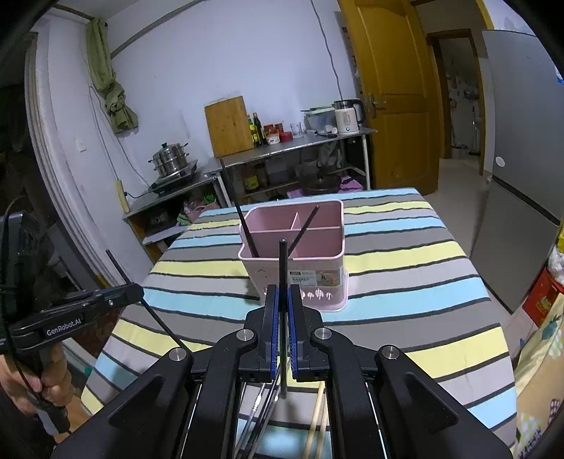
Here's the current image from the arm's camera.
> Quick one: depth of the surface at (x=294, y=387)? Measure in inches.
8.9 inches.
> At what distance from the camera does the surface at (x=140, y=225) appear? Measure in inches.
52.7 inches.
> Estimate how far from the lens the surface at (x=392, y=198) is. Measure in inches.
21.4 inches.
